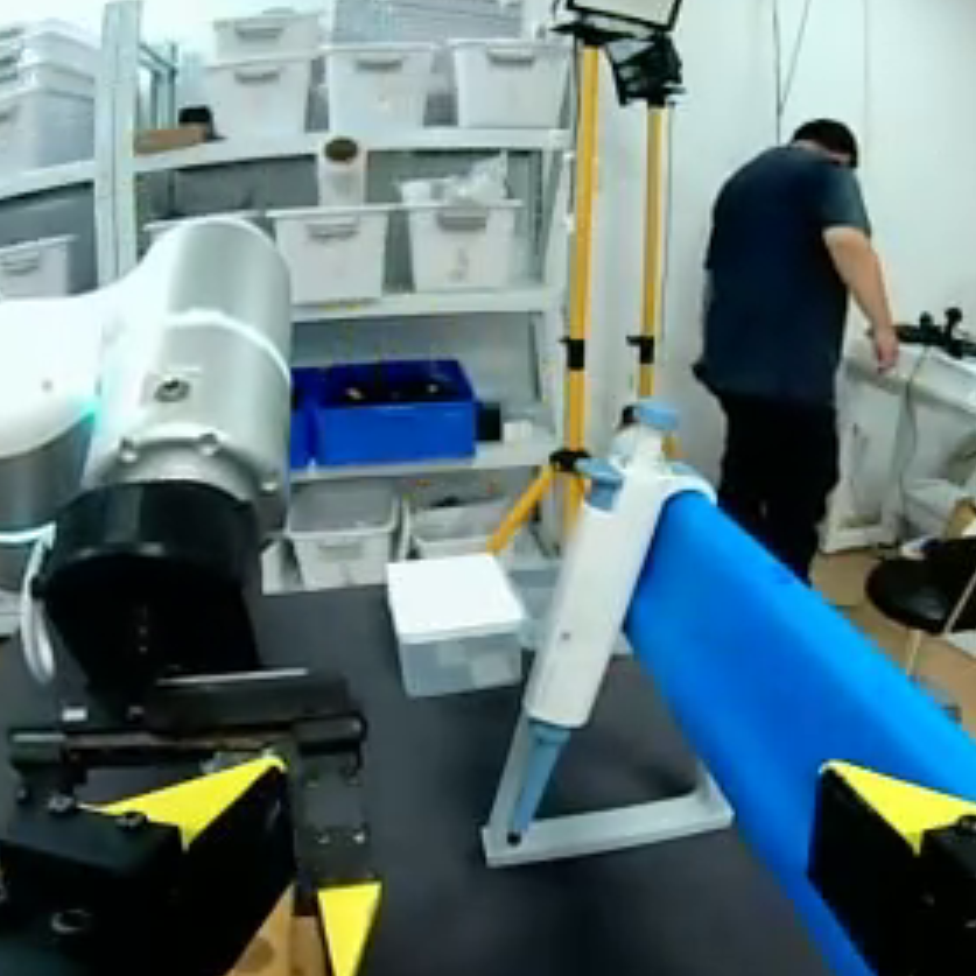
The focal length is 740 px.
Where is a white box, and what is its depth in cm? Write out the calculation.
Pixel: (460, 620)
Endpoints: (396, 632), (524, 614)
Size in the image = √((524 - 396)² + (632 - 614)²) = 129 px
Actual size ≈ 10.5 cm
Distance from the camera = focal length · actual size / size in the image = 740 · 10.5 / 129 = 60.2 cm
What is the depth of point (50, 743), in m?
0.206
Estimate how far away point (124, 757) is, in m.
0.224
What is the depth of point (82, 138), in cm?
155.8
